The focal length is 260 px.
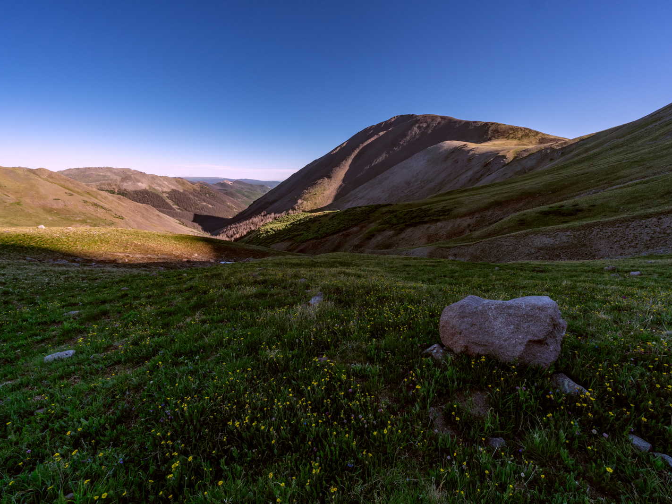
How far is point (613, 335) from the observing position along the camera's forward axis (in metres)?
5.78

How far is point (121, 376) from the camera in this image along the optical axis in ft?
20.2

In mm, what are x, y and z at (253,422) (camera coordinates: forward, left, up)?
(4298, 1309, -2763)

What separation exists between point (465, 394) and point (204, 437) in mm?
4463

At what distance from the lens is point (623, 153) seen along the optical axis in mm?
71744

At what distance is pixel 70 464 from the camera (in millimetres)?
3937

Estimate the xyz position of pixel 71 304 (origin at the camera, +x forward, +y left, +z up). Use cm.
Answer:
(1379, 1303, -262)

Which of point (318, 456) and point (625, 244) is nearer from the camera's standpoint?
point (318, 456)

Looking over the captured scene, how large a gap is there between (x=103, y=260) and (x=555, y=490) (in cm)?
3799

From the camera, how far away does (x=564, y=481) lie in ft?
10.0

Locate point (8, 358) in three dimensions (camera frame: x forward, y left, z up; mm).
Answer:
(8661, 9982, -3274)

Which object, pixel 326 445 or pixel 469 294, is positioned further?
pixel 469 294

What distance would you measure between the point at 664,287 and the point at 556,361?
1542cm

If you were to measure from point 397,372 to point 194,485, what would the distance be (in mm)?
3663

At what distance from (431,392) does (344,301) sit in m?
5.74

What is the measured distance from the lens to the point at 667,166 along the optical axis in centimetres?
4949

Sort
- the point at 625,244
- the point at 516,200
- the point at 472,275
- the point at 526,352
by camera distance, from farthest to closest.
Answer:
the point at 516,200 → the point at 625,244 → the point at 472,275 → the point at 526,352

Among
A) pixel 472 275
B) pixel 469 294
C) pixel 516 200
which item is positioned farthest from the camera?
pixel 516 200

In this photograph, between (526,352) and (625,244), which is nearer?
(526,352)

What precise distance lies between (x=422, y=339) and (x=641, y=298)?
10564 mm

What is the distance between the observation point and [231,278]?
15.9 m

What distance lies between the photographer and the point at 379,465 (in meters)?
3.54

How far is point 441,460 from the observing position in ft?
11.5
